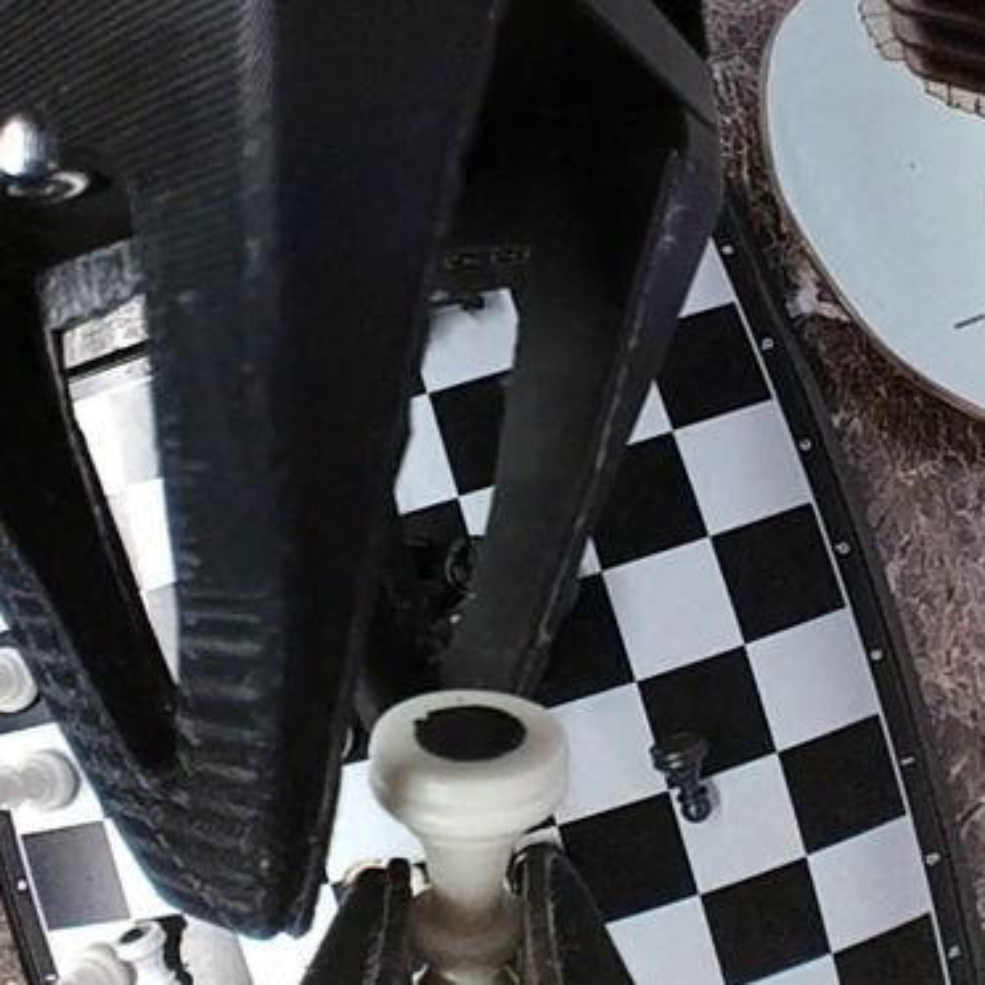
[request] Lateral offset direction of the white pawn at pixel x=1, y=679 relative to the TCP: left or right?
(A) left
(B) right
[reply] A
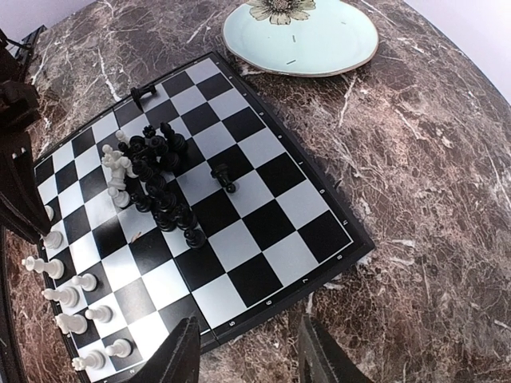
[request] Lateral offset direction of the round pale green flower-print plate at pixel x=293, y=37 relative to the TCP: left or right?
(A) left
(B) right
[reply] B
